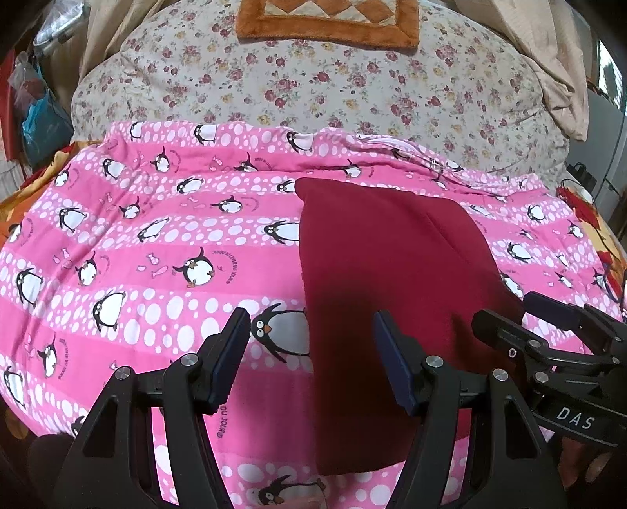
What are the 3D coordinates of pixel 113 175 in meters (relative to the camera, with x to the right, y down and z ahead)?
(-0.373, -0.152, 0.325)

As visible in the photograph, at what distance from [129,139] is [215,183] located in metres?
0.261

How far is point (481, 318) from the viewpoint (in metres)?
0.113

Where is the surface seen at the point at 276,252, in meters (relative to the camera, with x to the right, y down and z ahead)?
(-0.036, -0.005, 0.261)

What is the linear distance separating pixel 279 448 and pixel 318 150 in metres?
0.422

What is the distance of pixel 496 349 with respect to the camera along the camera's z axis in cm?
9.8

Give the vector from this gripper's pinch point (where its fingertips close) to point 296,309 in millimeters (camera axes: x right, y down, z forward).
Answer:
(-11, 12, 77)

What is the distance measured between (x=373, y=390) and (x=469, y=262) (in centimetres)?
13.4

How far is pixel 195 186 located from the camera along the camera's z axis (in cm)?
39.6

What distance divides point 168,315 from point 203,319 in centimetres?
3.7

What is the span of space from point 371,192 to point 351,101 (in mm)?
306

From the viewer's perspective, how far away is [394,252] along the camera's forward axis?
179mm

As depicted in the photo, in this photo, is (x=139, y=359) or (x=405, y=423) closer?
(x=405, y=423)

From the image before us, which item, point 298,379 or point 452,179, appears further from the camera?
point 452,179

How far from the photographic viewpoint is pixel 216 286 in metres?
0.221

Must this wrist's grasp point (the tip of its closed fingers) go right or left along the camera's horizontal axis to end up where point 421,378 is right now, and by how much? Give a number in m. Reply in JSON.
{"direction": "right", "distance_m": 0.038}

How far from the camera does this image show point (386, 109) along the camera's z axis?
41.0cm

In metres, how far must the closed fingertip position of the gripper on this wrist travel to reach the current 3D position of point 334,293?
0.038

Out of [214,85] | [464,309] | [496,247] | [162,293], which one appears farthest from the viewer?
[214,85]

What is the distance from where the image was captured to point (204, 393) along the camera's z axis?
0.064 meters

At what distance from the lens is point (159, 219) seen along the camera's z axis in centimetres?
30.5

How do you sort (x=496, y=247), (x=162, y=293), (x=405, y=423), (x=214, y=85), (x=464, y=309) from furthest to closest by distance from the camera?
(x=214, y=85) > (x=496, y=247) > (x=162, y=293) > (x=464, y=309) > (x=405, y=423)

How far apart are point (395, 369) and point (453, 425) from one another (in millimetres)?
36

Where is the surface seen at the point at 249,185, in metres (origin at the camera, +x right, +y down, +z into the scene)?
(-0.108, -0.126, 0.405)

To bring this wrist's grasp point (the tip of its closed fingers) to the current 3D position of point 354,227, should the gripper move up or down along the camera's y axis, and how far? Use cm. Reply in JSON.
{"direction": "up", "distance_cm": 5.9}

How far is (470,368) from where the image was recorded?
0.408 feet

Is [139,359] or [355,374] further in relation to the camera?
[139,359]
